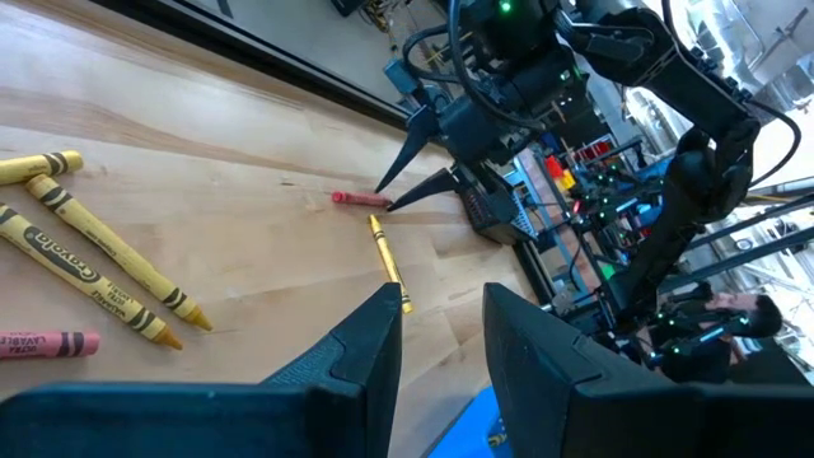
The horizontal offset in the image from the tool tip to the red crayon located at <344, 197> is 0.07 m to the left.
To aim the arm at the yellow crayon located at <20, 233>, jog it 0.15 m to the left and 0.00 m up.
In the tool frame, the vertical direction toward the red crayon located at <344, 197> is down.
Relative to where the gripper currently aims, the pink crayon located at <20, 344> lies 0.14 m to the left and 0.03 m down.
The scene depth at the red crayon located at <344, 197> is 0.35 m.
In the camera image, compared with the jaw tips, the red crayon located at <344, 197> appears higher.
